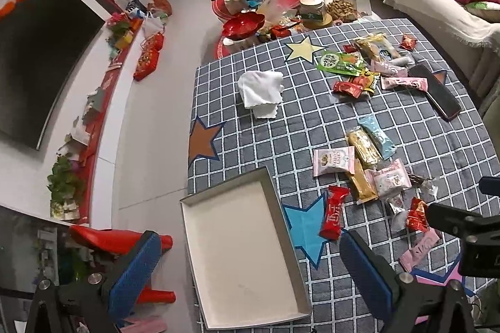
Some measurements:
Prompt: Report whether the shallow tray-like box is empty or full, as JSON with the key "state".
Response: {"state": "empty"}

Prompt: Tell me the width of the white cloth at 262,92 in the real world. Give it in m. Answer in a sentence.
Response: Side to side, the width of the white cloth at 262,92 is about 0.092 metres.

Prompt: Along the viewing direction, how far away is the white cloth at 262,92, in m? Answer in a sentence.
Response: The estimated depth of the white cloth at 262,92 from the camera is 0.442 metres.

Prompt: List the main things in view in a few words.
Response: Snack packets, phone, box, white cloth, checked tablecloth, red stool, gripper

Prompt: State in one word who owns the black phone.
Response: Unknown

